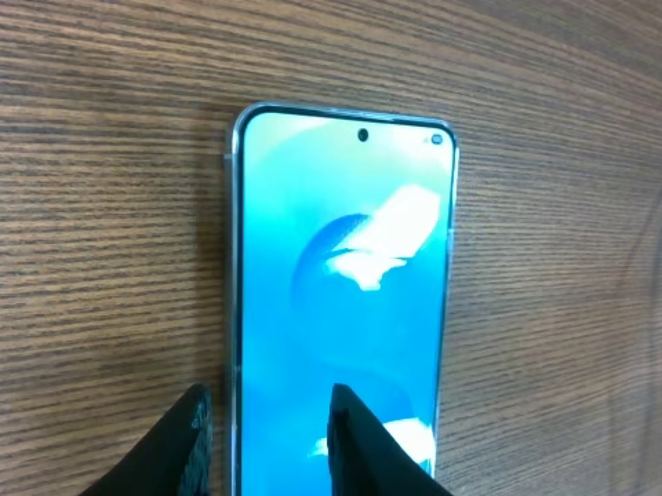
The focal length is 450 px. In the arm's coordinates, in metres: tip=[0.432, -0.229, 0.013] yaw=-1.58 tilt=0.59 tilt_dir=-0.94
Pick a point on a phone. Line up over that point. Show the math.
Phone: at (342, 174)
Going straight down, the gripper lands at: (245, 381)
Gap right in the picture ≈ 0.027 m
Gap up in the picture ≈ 0.051 m
Picture right, in the arm's axes = (cos(yaw), sin(yaw)) = (cos(-1.58), sin(-1.58)) = (-0.009, -1.000)
Picture up, in the arm's axes = (-sin(yaw), cos(yaw)) = (1.000, -0.009)
Move = gap right × picture right + gap up × picture up = 0.027 × (-0.009, -1.000) + 0.051 × (1.000, -0.009) = (0.051, -0.027) m
New position = tip + move = (0.432, -0.229) + (0.051, -0.027) = (0.483, -0.256) m
Distance to move = √(0.051² + (-0.027)²) = 0.058 m
Lined up already (within 0.02 m)? 0.058 ≥ 0.02, so no
